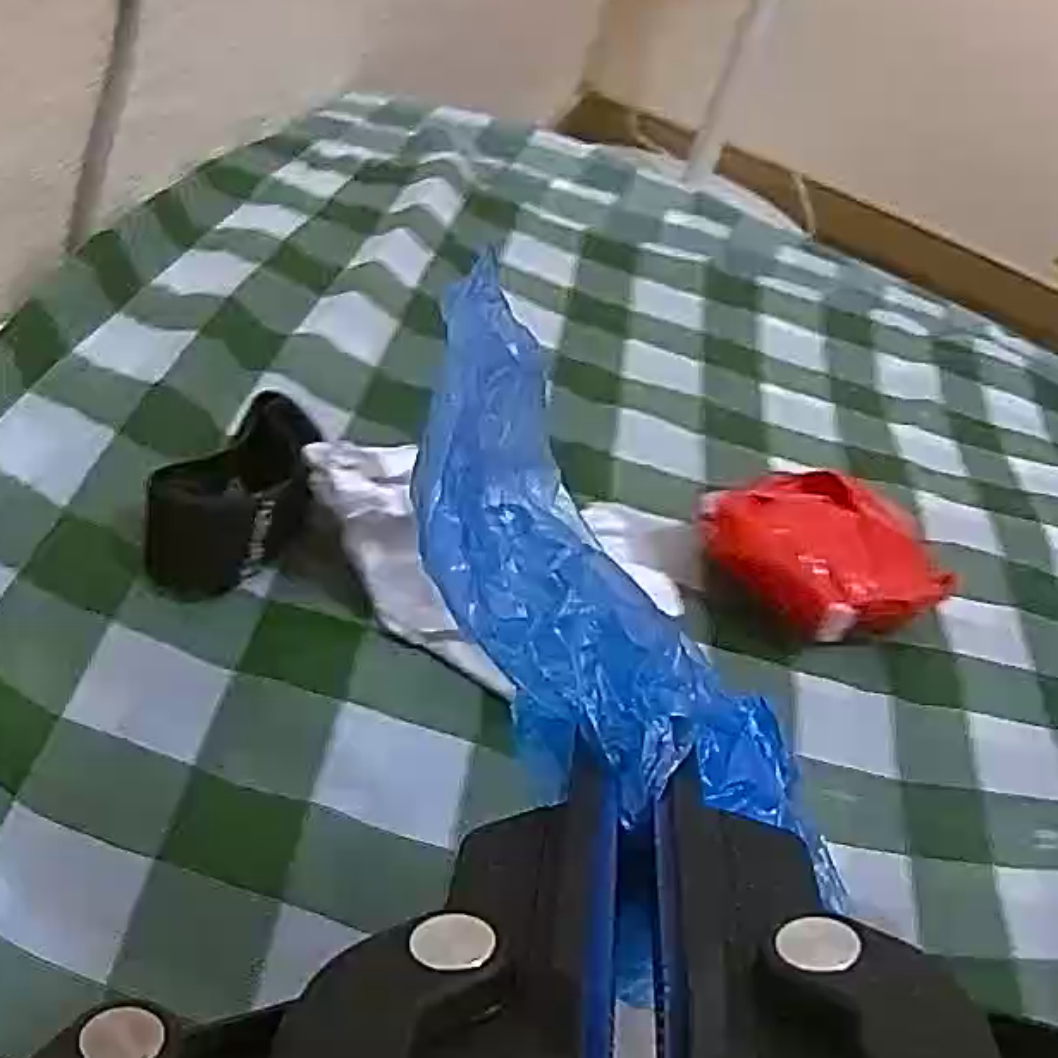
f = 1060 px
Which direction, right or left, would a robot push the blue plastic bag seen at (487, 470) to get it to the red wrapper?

right

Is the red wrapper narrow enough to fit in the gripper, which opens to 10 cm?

Yes

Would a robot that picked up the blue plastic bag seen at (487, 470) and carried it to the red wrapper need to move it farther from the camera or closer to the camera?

farther

